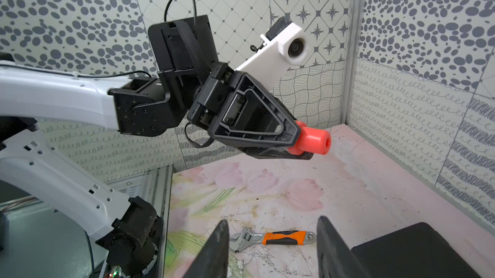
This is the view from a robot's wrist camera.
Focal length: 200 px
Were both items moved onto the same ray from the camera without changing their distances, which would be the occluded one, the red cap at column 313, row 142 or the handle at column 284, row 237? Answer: the handle
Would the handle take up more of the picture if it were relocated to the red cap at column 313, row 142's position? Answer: yes
